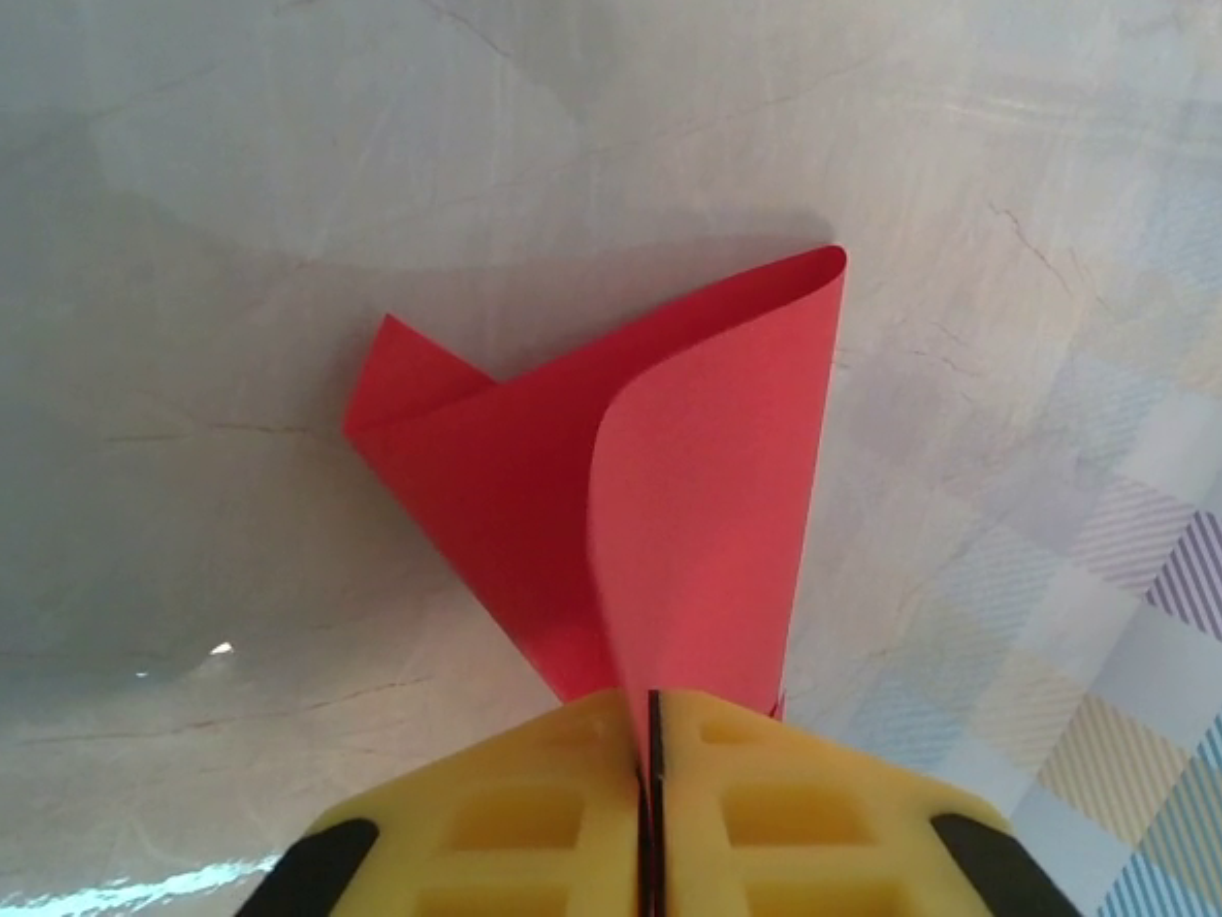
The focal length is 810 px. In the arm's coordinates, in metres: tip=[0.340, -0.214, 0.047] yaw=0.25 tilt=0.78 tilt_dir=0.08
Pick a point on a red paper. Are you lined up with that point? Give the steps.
Red paper: at (616, 494)
Spot straight below the gripper: (580, 671)
Offset right in the picture ≈ 0.013 m
Offset up in the picture ≈ 0.017 m
Picture right, in the arm's axes = (cos(yaw), sin(yaw)) = (cos(0.25), sin(0.25)) = (0.969, 0.247)
Picture up, in the arm's axes = (-sin(yaw), cos(yaw)) = (-0.247, 0.969)
Move = offset right × picture right + offset up × picture up = 0.013 × (0.969, 0.247) + 0.017 × (-0.247, 0.969) = (0.008, 0.020) m
New position = tip + move = (0.340, -0.214) + (0.008, 0.020) = (0.348, -0.194) m
Distance to move = √(0.008² + 0.020²) = 0.022 m
Lined up (within 0.02 m)? 0.022 ≥ 0.02, so no
